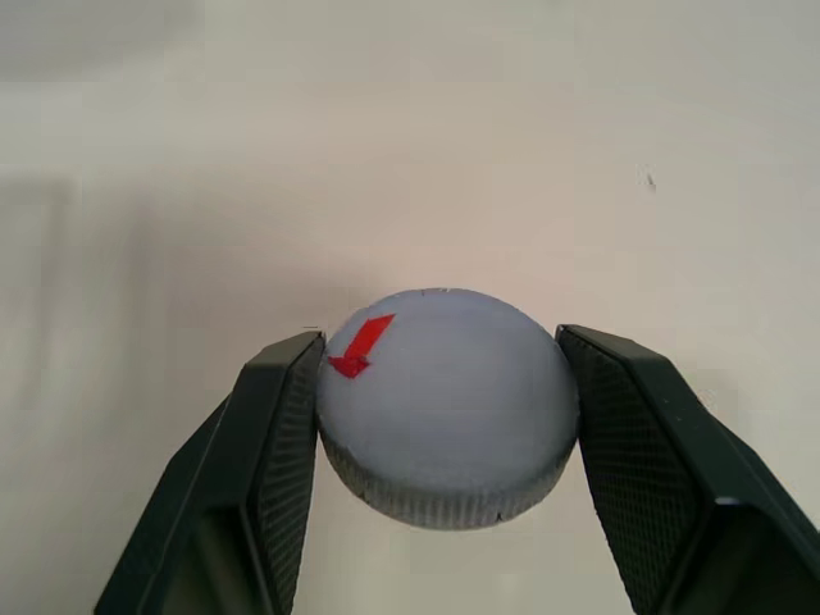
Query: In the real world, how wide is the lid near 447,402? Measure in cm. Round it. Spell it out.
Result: four centimetres
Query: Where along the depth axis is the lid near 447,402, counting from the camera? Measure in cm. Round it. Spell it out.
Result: eight centimetres
